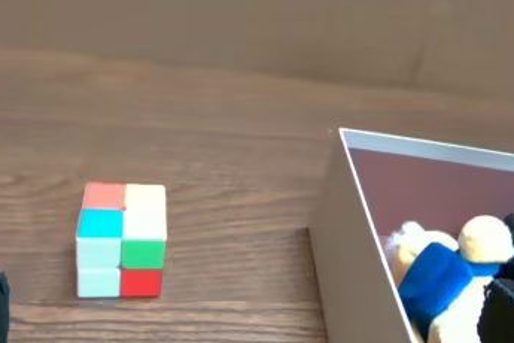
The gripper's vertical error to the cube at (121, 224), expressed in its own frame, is 10.2 cm down.
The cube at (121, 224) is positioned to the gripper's left.
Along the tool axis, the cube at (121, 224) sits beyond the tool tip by 15.3 cm.
